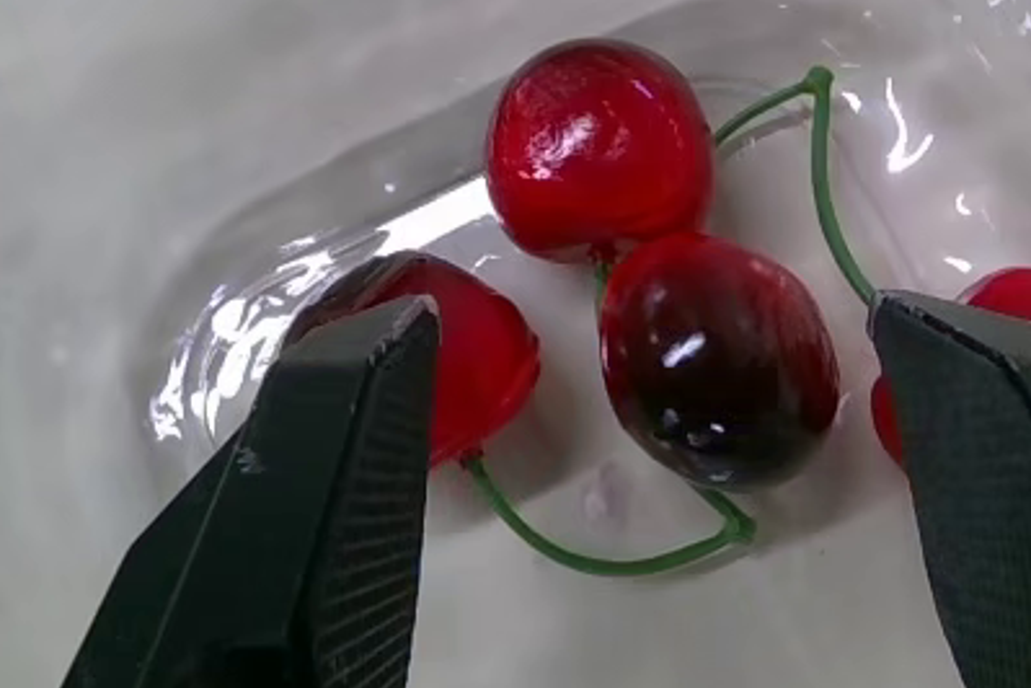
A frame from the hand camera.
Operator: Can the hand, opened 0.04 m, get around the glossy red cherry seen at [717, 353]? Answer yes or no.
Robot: yes
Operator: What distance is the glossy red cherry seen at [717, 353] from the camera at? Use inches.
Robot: 5 in
